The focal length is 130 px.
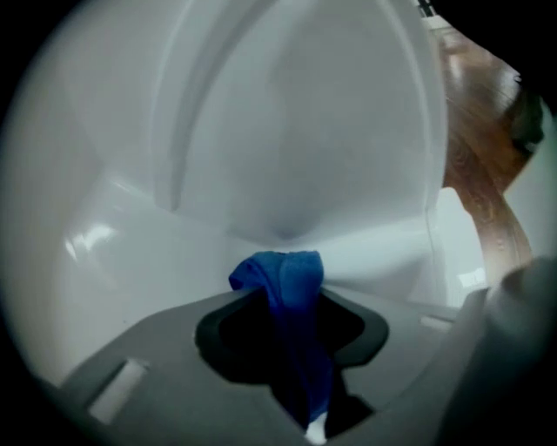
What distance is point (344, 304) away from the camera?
7.1 cm

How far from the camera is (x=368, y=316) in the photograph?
0.055 metres

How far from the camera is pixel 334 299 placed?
0.266 feet

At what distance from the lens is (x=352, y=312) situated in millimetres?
62
